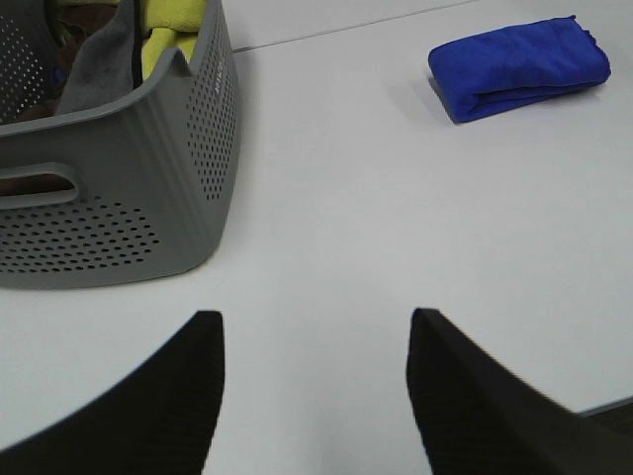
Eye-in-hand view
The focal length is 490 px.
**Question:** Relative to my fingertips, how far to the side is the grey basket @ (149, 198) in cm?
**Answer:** left by 12.0 centimeters

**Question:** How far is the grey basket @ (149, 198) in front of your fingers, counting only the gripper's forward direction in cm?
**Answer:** ~24.8 centimeters

